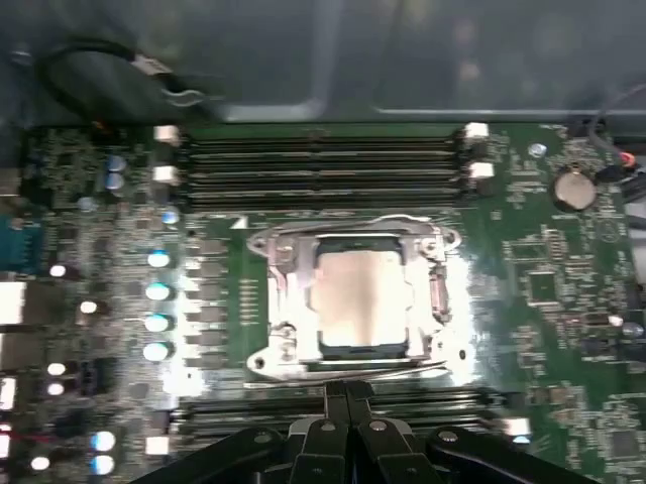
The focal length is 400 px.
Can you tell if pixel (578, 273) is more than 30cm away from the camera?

Nope

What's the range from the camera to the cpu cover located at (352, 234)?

About 19.1cm from the camera.

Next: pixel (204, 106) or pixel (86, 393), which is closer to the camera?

Pixel (86, 393).

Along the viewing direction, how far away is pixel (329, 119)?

That's 20.6cm.

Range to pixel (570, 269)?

19.9cm, roughly.

